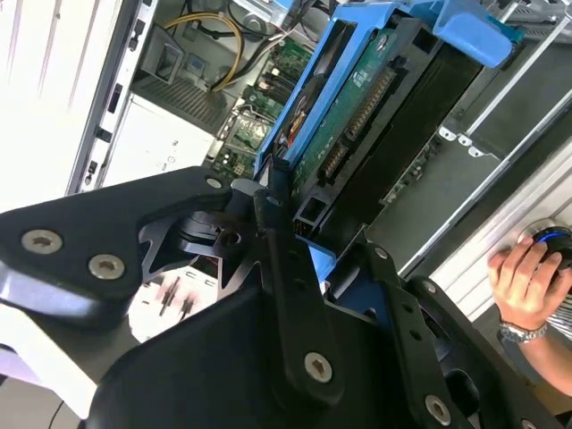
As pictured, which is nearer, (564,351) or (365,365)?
(365,365)

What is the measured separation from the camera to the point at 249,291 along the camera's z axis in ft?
0.281

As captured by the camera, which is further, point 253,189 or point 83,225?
point 253,189

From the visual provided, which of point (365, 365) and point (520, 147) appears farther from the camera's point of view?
point (520, 147)

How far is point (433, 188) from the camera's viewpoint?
0.425 meters

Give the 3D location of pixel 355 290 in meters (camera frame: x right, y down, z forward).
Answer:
(0.024, 0.026, 0.119)

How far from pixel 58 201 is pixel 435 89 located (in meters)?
0.105

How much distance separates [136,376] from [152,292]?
59.5 centimetres

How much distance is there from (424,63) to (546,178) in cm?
51.8

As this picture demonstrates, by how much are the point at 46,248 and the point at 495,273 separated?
63.3 cm

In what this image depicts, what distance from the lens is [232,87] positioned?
44.1cm

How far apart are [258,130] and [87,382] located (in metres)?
0.417

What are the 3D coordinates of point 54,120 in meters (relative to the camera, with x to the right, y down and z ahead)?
(-0.313, -0.125, 0.476)

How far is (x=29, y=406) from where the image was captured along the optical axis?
4.123 feet

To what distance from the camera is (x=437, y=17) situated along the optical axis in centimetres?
10.2

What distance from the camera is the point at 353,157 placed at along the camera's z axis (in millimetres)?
118

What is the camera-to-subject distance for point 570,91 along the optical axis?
0.284 meters

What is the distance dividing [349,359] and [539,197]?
56.7 centimetres

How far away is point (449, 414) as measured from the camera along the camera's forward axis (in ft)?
0.231

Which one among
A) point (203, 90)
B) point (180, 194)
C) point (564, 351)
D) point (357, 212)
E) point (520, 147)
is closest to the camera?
point (180, 194)

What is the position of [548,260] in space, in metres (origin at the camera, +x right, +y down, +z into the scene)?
(0.377, 0.069, 0.500)

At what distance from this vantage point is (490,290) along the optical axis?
23.87 inches

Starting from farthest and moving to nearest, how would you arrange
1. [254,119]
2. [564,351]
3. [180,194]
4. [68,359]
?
[564,351], [254,119], [180,194], [68,359]
